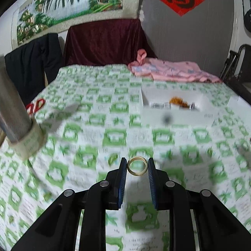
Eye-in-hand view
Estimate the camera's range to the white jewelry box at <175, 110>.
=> 22.3 cm
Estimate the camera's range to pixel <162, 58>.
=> 75.1 cm
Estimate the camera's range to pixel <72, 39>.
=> 49.9 cm
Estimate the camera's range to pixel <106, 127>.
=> 24.6 cm
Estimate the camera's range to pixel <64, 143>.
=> 21.2 cm
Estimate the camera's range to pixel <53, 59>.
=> 60.2 cm
